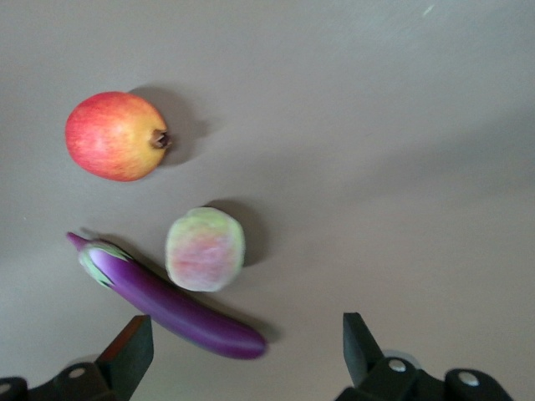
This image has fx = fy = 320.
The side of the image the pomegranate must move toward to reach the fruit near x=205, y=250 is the right.
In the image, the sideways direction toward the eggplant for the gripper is left.
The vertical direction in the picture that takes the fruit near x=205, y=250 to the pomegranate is up.
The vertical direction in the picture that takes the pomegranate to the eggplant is down.
